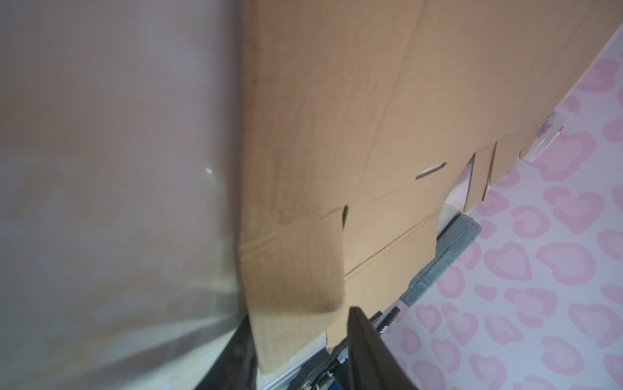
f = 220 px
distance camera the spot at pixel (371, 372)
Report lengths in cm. 6.4 centimeters.
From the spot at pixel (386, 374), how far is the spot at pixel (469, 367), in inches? 24.9 inches.
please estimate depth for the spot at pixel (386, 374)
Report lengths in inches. 2.3 inches.
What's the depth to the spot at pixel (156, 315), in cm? 6.3 centimeters.
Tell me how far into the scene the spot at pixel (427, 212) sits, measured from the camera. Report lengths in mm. 180 millimeters.
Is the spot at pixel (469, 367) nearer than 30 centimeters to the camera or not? No.
